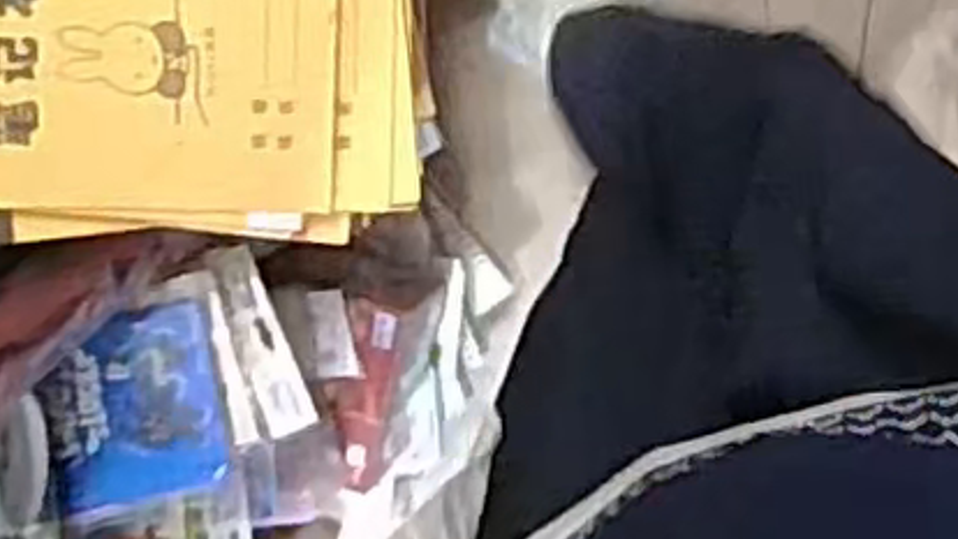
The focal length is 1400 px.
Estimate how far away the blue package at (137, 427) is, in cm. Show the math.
Edge pixels: (115, 317), (154, 510)
Physical size ≈ 10.8 cm
Size in the image = √((154 − 115)² + (510 − 317)²) = 197 px
Depth = focal length × physical size ÷ size in the image = 1400 × 10.8 ÷ 197 = 76.8 cm
